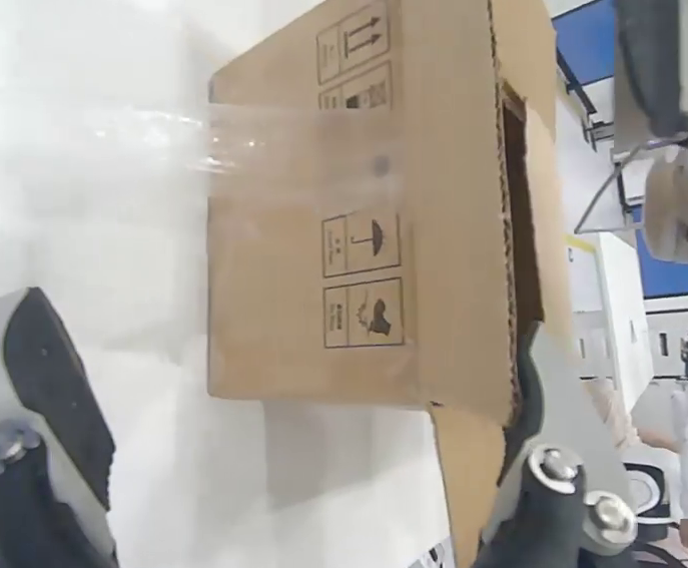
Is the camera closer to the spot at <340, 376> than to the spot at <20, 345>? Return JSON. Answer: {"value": false}
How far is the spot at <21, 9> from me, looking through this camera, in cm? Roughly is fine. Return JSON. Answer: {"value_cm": 24}
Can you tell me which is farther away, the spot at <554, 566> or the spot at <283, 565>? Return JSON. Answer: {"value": "spot at <283, 565>"}
